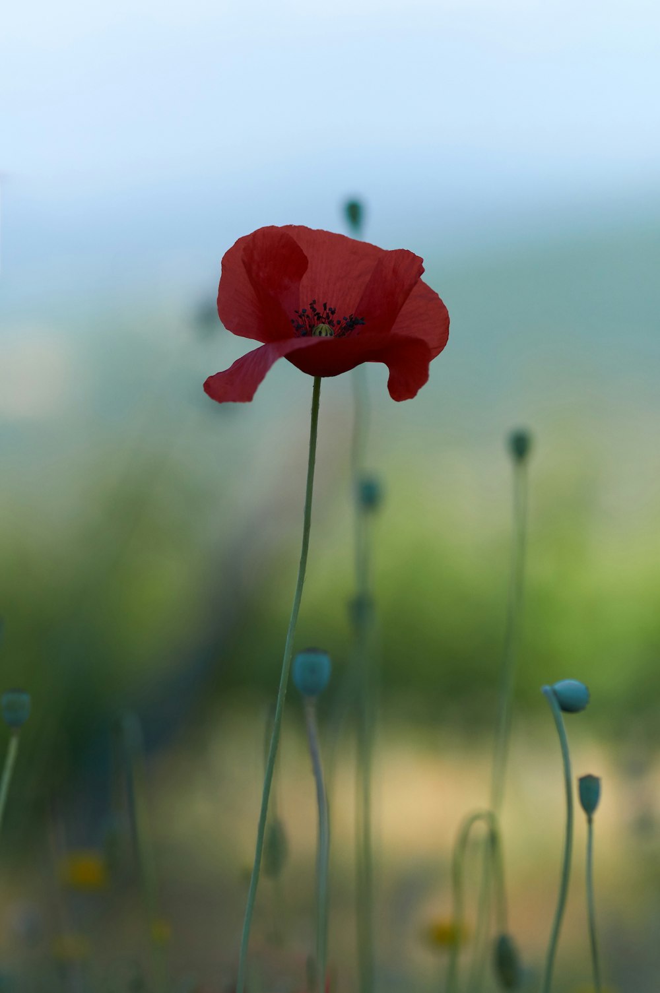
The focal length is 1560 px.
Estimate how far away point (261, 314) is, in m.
0.398
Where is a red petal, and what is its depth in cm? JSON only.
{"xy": [261, 285], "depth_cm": 39.4}
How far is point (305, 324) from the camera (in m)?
0.416
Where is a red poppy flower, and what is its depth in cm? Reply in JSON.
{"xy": [327, 310], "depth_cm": 41.8}
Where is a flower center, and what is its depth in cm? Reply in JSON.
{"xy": [323, 322], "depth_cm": 41.8}
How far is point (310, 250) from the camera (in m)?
0.416
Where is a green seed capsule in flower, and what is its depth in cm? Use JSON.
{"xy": [274, 848], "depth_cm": 52.5}
